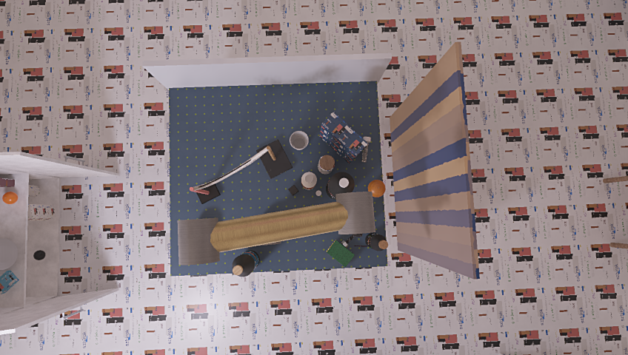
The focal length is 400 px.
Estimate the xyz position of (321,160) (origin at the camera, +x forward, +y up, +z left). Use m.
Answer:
(1.473, 0.065, -0.026)

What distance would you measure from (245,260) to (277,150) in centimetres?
47.0

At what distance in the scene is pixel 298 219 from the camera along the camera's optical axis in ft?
3.108

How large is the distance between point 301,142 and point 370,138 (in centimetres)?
28.2

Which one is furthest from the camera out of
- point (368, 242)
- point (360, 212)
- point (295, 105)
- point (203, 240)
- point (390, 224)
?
point (390, 224)

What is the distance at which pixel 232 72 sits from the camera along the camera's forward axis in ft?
4.852

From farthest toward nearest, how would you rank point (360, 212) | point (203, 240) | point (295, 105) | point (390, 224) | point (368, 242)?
1. point (390, 224)
2. point (295, 105)
3. point (368, 242)
4. point (360, 212)
5. point (203, 240)

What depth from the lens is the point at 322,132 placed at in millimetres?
1513

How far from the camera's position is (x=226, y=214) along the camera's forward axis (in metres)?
1.582

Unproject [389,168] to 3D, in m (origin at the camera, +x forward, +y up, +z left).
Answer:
(2.354, 0.055, -0.447)

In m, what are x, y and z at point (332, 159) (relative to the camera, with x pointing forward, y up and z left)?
(1.474, 0.068, -0.068)

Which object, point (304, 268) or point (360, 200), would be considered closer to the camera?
point (360, 200)

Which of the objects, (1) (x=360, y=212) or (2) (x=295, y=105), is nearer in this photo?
(1) (x=360, y=212)

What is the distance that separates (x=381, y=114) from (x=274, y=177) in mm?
1041

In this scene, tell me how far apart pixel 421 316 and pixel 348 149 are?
1.355 m

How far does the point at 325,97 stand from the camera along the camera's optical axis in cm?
163.7

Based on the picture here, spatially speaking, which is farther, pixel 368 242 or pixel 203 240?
pixel 368 242

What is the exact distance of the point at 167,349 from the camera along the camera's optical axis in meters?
2.229

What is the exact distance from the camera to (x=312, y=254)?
5.167 feet

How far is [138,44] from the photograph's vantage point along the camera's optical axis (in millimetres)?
2391

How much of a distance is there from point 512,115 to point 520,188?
442 mm

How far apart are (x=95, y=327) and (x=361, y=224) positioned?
6.523ft

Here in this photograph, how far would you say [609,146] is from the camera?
7.865ft
